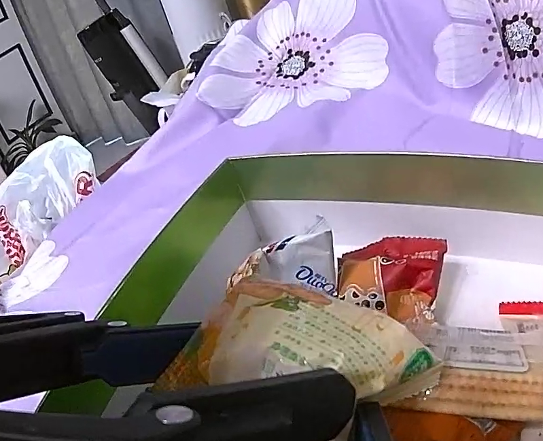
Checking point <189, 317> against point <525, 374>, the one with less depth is point <525, 374>.
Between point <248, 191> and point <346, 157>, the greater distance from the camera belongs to point <248, 191>.
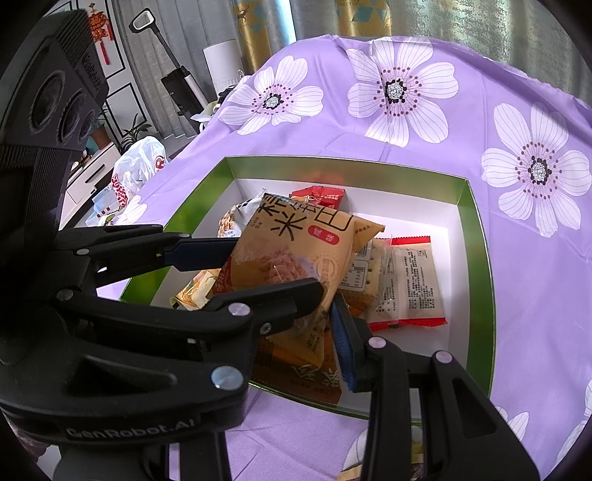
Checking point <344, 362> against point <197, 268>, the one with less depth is point <344, 362>.
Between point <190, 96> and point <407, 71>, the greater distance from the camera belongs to point <190, 96>.
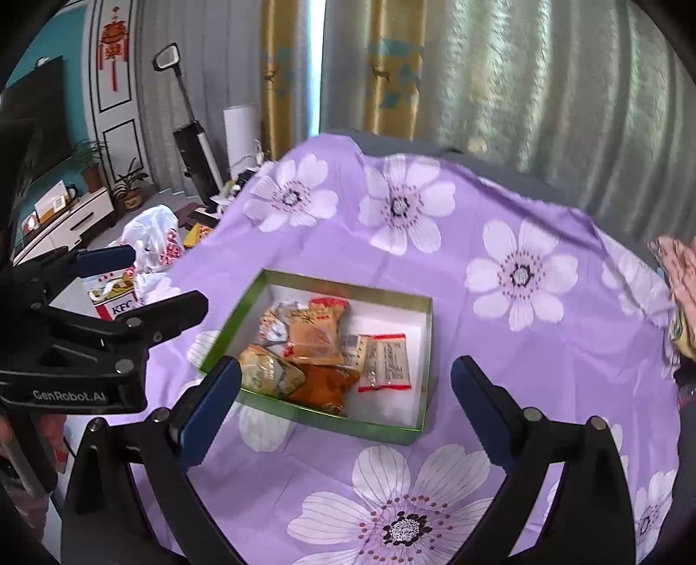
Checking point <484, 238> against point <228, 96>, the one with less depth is point <484, 238>.
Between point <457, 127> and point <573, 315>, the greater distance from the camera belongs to point <457, 127>.
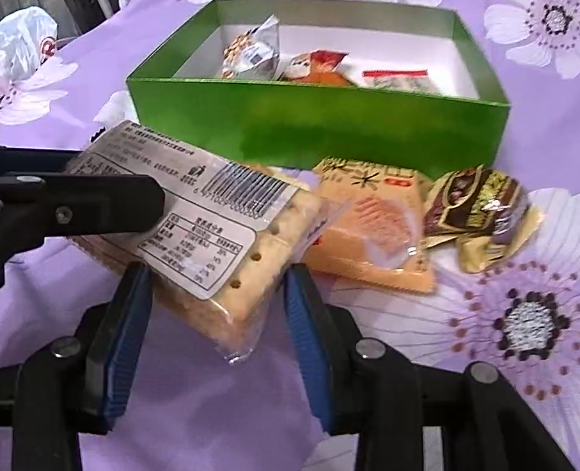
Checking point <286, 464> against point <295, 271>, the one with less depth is point <295, 271>.
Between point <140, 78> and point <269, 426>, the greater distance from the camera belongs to point <140, 78>.
